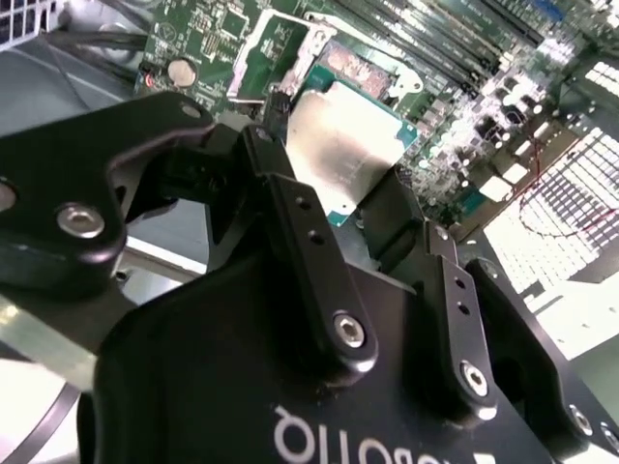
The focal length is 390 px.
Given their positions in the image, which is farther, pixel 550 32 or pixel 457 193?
pixel 457 193

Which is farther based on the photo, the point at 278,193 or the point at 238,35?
the point at 238,35

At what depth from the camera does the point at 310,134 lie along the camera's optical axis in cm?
14.5

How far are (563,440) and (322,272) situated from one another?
70 mm

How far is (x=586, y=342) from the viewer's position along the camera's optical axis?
1.797ft

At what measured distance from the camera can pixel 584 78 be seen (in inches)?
10.90

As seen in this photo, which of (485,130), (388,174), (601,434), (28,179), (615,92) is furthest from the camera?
(485,130)

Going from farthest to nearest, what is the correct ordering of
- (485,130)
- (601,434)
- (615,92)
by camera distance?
(485,130) > (615,92) > (601,434)

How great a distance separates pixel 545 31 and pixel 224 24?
22.7cm

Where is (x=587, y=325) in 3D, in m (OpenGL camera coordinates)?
(0.382, -0.129, -0.516)

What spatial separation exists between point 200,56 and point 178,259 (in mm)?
161

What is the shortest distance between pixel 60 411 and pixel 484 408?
0.352m

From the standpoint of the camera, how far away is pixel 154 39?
275 millimetres

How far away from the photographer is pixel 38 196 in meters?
0.063

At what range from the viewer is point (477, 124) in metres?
0.314

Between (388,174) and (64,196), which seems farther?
(388,174)

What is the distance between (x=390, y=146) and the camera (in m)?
0.151

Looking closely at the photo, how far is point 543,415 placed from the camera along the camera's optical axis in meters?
0.093

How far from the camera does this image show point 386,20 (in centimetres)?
26.3

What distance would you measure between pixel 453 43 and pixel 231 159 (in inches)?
9.21

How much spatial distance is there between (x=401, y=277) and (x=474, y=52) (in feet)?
0.755

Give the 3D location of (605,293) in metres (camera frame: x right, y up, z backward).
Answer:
(0.372, -0.078, -0.472)

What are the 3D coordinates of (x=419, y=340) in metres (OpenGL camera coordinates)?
(0.026, -0.025, -0.089)
